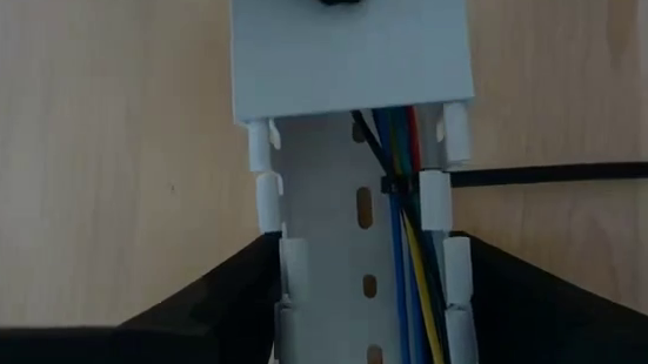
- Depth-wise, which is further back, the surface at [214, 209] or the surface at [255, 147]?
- the surface at [214, 209]
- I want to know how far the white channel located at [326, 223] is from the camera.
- around 4.9 in
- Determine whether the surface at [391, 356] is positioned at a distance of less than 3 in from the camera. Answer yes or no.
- no
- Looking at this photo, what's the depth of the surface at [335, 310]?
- around 4.7 in
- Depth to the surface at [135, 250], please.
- around 5.4 in
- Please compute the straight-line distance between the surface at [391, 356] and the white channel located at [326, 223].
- around 1.8 in
